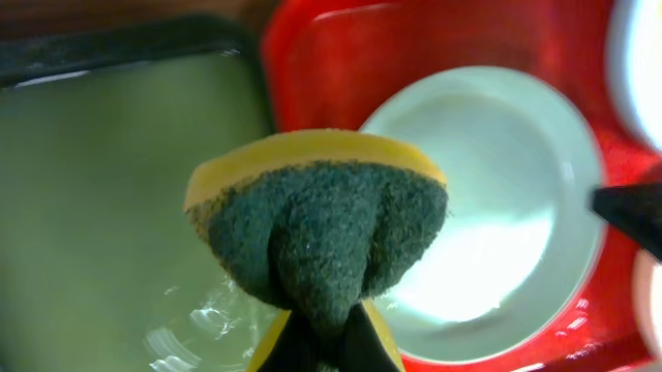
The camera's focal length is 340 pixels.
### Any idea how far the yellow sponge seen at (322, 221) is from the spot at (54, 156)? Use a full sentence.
Between the yellow sponge seen at (322, 221) and the spot at (54, 156), the distance is 18.3 cm.

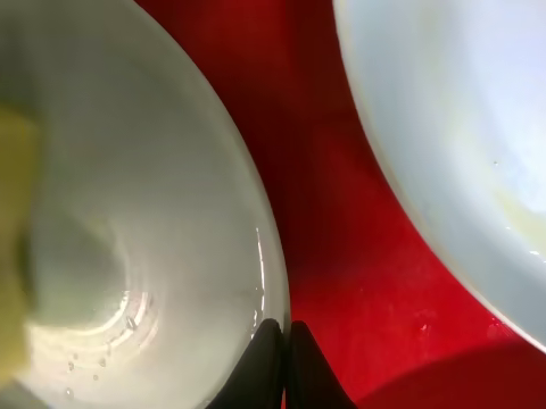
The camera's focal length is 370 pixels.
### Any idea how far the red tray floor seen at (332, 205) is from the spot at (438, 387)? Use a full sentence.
Between the red tray floor seen at (332, 205) and the spot at (438, 387), the distance is 6.1 cm.

